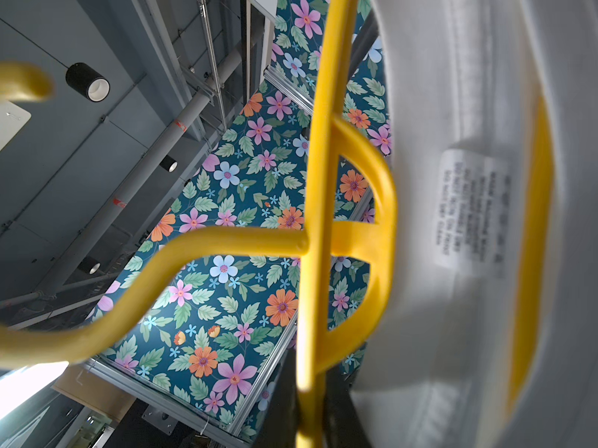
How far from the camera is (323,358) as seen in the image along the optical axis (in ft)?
0.238

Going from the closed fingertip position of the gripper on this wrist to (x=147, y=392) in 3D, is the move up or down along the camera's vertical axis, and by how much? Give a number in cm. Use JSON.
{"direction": "down", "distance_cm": 40.5}

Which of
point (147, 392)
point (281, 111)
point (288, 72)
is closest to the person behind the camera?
point (147, 392)

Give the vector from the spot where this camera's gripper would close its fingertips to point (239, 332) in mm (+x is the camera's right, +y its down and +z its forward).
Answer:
(-193, 279, 729)

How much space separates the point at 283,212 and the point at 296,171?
151mm

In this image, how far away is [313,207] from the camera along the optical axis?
0.225 feet

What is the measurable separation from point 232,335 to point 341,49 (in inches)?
34.34

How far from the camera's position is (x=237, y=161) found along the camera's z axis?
87.4cm

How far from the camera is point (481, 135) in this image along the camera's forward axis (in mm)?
66

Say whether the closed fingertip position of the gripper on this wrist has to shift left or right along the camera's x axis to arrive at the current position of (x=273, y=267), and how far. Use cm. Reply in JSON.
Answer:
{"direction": "left", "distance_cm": 8.9}

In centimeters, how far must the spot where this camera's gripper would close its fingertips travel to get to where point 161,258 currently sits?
6.2

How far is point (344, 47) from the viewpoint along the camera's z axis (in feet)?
0.210

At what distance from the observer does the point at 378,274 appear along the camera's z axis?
0.074 meters

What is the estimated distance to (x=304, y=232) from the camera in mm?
70

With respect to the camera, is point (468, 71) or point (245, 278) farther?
point (245, 278)

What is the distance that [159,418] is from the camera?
2.714 feet

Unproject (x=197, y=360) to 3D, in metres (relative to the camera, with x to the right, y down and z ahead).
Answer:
(-0.312, 0.392, 0.788)

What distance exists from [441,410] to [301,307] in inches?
2.33

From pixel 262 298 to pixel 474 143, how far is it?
84.2cm

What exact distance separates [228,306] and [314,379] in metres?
0.815

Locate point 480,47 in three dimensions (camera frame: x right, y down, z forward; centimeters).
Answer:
(4.7, -4.3, 6.4)

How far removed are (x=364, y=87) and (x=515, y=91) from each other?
73.8cm

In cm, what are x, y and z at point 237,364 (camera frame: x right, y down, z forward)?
(-19.4, 41.6, 81.4)

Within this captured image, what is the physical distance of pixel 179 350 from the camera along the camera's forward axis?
78.0 centimetres

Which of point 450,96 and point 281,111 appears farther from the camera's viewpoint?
point 281,111

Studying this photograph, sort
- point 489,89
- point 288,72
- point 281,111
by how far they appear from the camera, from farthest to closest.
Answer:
point 281,111
point 288,72
point 489,89

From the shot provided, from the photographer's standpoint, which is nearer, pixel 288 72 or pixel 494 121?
pixel 494 121
